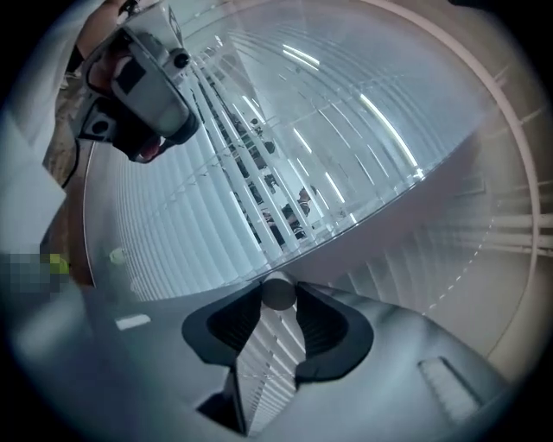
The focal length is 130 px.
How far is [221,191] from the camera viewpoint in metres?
0.156

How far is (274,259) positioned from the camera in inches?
5.61

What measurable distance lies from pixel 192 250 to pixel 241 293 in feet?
0.417

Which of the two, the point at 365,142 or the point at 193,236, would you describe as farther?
the point at 193,236

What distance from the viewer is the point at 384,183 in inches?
4.85

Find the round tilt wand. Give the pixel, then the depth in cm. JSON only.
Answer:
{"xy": [279, 293], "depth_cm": 9.7}

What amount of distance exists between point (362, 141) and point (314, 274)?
16.1 centimetres

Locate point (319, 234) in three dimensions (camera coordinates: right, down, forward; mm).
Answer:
(45, 17, 136)

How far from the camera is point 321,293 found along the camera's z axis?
0.248ft

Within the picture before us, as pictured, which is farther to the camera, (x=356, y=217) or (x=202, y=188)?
(x=202, y=188)

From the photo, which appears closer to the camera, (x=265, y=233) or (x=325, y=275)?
(x=325, y=275)

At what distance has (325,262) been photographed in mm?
105

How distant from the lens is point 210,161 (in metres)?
0.161

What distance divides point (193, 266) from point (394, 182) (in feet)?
0.933

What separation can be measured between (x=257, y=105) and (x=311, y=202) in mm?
158

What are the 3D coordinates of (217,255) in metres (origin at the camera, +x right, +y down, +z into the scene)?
(-0.078, 0.048, 0.156)

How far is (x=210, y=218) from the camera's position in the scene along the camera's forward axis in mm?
158

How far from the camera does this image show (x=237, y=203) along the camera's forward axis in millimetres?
152
